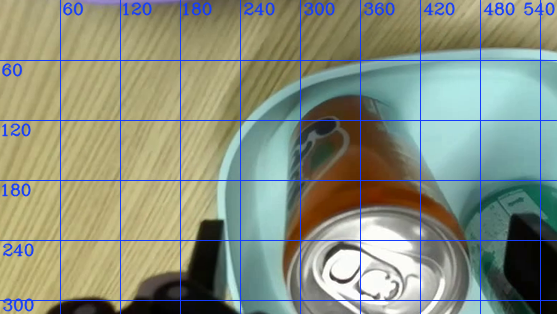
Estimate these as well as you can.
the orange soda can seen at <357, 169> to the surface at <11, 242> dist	21.0 centimeters
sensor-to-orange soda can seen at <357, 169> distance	16.3 centimeters
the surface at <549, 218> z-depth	22.2 centimeters
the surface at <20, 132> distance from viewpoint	25.2 centimeters
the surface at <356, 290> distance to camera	15.7 centimeters
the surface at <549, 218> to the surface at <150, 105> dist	18.3 centimeters
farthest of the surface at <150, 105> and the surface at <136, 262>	The surface at <136, 262>
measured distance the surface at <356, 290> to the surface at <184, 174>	13.0 centimeters
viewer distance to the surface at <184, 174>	26.1 centimeters
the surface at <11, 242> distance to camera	28.0 centimeters
